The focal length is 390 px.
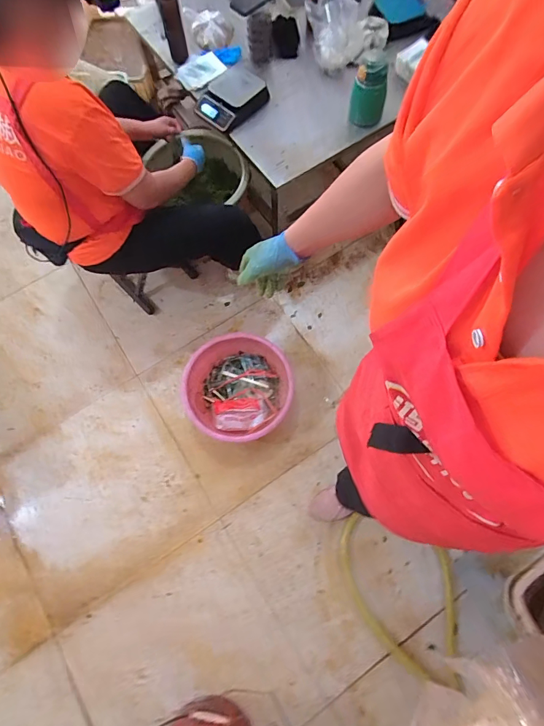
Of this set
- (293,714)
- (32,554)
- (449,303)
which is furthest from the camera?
(32,554)

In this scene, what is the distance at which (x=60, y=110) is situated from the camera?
824 millimetres

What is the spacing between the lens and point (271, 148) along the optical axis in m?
1.247

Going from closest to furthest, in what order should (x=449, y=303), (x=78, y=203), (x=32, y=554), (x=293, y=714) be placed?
1. (x=449, y=303)
2. (x=78, y=203)
3. (x=293, y=714)
4. (x=32, y=554)

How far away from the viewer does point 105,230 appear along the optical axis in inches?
43.78

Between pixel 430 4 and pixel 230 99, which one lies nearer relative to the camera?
pixel 230 99

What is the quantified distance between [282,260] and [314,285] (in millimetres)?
998

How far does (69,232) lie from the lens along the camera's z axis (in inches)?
42.50

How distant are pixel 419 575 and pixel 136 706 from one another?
3.147 feet

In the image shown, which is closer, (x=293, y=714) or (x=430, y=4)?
(x=293, y=714)

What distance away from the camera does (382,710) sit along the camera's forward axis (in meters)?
1.144

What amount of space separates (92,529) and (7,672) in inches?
18.21

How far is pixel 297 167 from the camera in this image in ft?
3.972

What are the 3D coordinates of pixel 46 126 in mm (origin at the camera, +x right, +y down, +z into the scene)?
(-484, -508, 835)

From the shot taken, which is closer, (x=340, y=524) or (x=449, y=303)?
(x=449, y=303)

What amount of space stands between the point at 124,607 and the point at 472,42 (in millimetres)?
1528

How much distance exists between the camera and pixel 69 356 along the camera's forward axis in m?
1.488

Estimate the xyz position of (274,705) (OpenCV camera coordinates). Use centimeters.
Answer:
(0.8, 102.8, 116.6)

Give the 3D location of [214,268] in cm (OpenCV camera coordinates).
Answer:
(-24.4, -40.0, 164.9)

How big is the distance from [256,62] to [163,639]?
1.941 meters

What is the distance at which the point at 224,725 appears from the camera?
3.161 ft

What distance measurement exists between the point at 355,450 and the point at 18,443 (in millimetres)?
1310

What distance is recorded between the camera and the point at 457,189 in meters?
0.236
